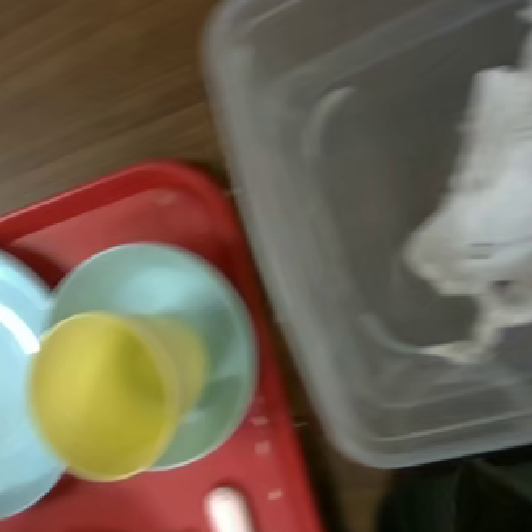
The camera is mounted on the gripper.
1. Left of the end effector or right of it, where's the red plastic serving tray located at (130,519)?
Left
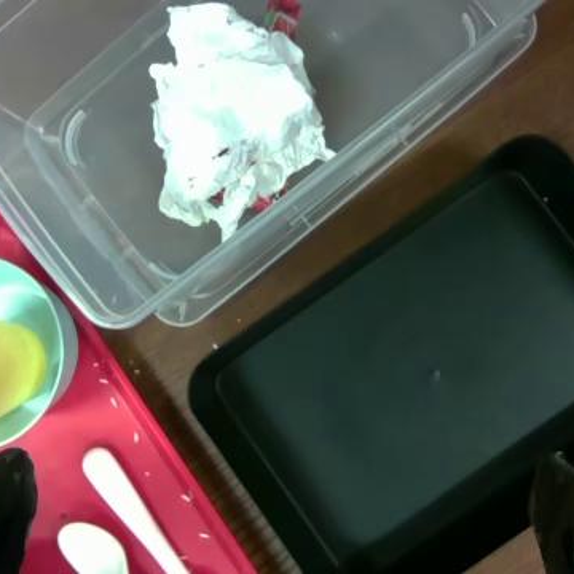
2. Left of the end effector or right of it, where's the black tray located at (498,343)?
Right
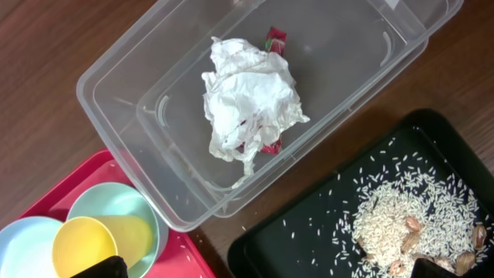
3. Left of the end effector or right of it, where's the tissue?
Left
